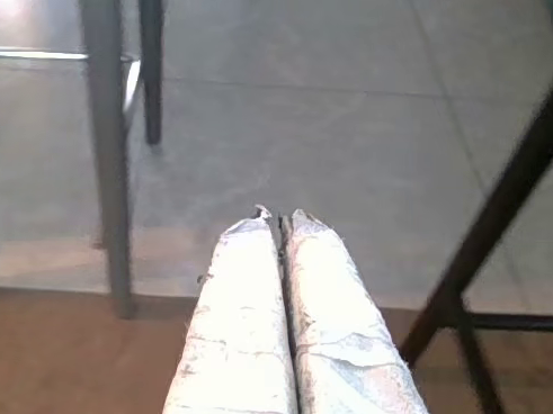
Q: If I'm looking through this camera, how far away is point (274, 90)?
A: 1.5 m
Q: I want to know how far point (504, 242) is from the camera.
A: 1.2 m
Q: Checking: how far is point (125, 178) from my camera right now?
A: 0.9 m
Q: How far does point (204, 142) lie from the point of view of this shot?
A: 1.4 m
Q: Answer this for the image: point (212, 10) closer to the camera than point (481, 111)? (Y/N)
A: N
